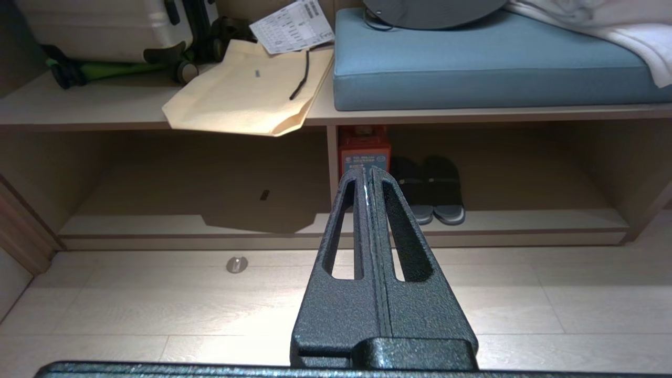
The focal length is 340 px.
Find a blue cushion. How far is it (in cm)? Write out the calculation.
Position in the image: (507, 62)
Edge pixels: (335, 59), (640, 59)
Size in the image = 640 - 335 = 305 px
True size ≈ 58.6 cm
Distance = focal length * true size / size in the image = 340 * 58.6 / 305 = 65.3 cm
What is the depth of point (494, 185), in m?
1.046
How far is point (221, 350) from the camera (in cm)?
77.3
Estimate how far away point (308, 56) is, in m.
0.923
